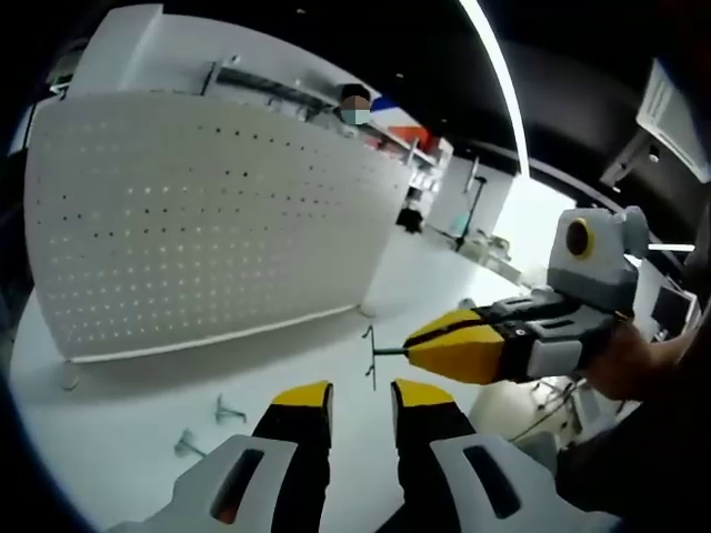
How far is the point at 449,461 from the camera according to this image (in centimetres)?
4.8

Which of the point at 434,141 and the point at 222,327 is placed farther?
the point at 434,141

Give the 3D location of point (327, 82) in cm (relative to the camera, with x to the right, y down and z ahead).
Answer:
(-41.3, -247.0, 234.8)

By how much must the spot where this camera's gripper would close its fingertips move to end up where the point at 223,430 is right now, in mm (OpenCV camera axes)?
(-172, 155, 93)

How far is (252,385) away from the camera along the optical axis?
11.94 inches

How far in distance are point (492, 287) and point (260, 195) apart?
1.399 metres

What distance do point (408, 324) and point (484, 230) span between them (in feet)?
16.416

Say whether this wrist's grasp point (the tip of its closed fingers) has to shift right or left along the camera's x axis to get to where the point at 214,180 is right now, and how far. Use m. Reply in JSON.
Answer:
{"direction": "left", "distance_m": 0.176}

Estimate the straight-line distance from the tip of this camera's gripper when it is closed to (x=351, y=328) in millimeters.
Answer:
411

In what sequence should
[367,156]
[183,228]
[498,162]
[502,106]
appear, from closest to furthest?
[183,228], [367,156], [502,106], [498,162]

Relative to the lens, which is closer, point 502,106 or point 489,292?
point 489,292

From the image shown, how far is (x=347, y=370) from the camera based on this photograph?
40.4 centimetres

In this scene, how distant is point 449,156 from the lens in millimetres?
4625

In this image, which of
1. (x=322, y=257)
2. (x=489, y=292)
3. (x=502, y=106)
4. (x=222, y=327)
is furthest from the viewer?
(x=502, y=106)

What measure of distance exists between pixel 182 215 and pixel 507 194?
18.870 ft

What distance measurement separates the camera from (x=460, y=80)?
215.3 cm

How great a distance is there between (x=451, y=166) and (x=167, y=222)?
5.580 meters

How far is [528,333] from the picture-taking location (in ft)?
0.305

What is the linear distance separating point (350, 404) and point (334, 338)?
0.165m

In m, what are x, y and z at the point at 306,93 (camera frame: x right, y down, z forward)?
(-0.549, -1.853, 1.912)

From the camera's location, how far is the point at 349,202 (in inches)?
16.62

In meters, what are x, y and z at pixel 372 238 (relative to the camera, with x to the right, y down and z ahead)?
(0.031, -0.074, 0.525)

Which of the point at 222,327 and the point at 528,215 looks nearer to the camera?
the point at 222,327

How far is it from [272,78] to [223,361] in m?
2.362

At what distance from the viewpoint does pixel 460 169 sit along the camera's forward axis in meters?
4.609

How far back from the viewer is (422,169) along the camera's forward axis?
13.702 feet

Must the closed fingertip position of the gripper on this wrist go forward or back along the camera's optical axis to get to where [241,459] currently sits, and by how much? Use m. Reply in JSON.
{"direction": "back", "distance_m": 0.079}
